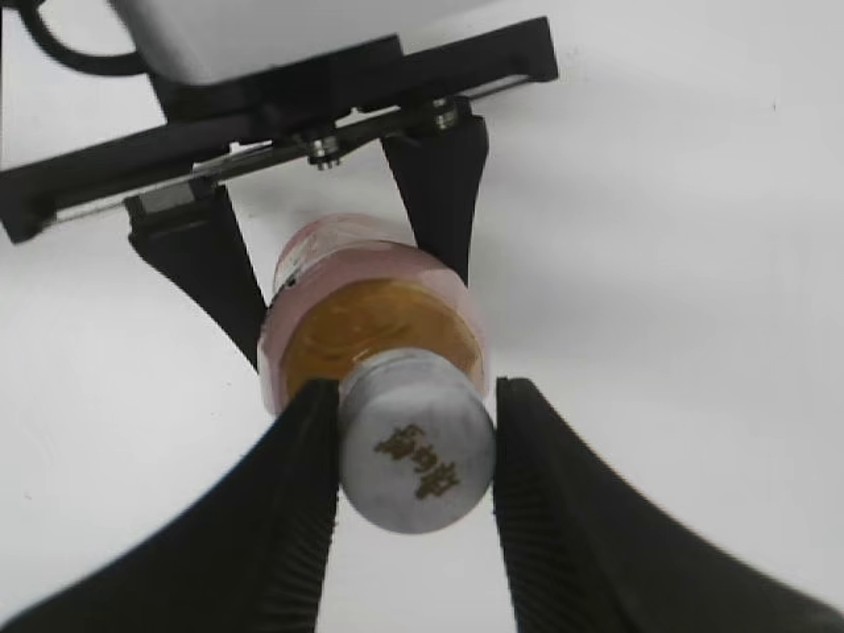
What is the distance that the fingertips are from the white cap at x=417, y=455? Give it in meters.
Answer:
around 0.013 m
